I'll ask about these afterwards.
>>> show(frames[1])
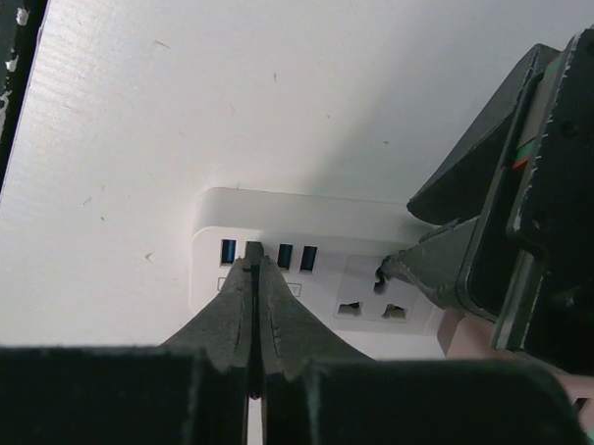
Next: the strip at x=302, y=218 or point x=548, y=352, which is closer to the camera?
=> Point x=548, y=352.
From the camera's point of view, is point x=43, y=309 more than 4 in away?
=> Yes.
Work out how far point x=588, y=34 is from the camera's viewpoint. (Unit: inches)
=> Approx. 3.7 in.
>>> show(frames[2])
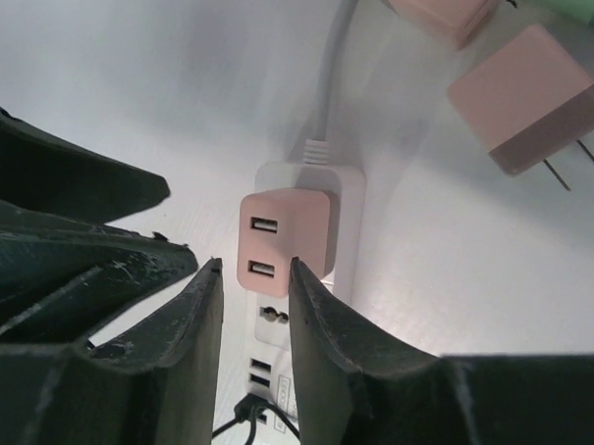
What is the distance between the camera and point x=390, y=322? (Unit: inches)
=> Approx. 8.9 in.
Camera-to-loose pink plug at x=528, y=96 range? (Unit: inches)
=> Approx. 6.5 in.
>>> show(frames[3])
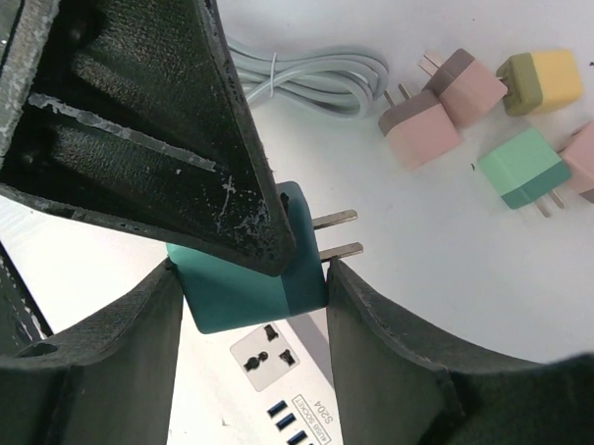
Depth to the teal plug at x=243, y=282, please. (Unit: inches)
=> Approx. 5.2 in.
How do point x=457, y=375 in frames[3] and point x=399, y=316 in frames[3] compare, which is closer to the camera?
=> Point x=457, y=375 in frames[3].
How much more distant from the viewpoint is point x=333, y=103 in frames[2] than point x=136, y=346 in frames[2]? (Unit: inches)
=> Approx. 6.0 in.
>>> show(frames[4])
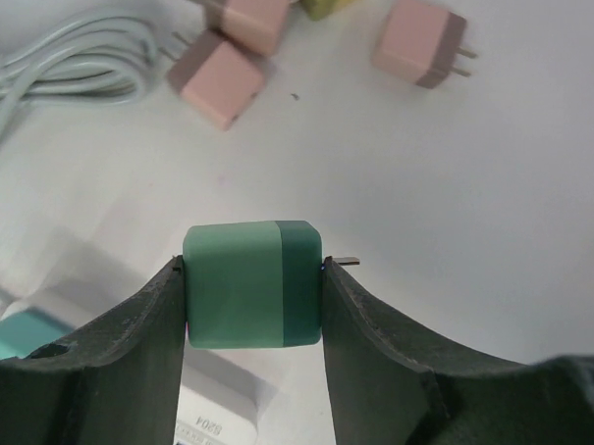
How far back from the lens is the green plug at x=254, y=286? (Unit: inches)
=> Approx. 5.4 in.
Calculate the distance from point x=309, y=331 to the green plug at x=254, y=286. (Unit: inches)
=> Approx. 1.0 in.
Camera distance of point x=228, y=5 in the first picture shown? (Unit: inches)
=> Approx. 5.7 in.
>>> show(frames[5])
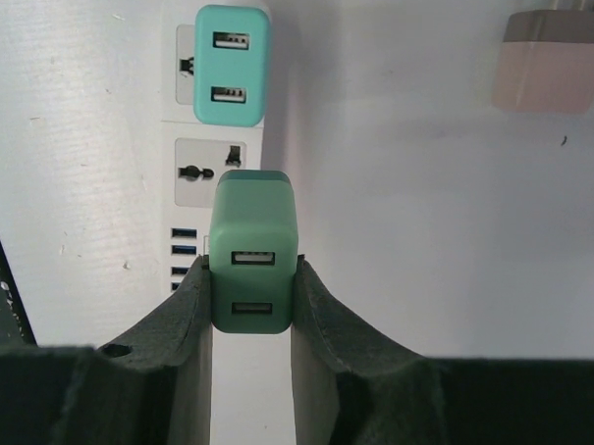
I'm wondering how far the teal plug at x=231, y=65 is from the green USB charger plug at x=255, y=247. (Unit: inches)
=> Approx. 3.1 in.
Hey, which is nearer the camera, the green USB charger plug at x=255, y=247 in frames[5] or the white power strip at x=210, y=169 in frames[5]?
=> The green USB charger plug.
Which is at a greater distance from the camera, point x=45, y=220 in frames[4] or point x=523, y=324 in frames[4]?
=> Point x=523, y=324 in frames[4].
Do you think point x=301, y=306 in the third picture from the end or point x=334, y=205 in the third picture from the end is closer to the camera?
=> Point x=301, y=306 in the third picture from the end.
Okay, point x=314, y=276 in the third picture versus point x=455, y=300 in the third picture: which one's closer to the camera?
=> Point x=314, y=276 in the third picture.
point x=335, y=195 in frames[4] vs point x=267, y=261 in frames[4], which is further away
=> Point x=335, y=195 in frames[4].
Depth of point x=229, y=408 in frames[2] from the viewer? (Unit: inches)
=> Approx. 11.1 in.
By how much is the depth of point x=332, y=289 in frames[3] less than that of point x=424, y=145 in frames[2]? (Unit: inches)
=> 2.9 in.
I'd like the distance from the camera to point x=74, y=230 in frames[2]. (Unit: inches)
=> Approx. 5.3 in.
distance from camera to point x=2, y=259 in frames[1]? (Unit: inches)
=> Approx. 7.5 in.
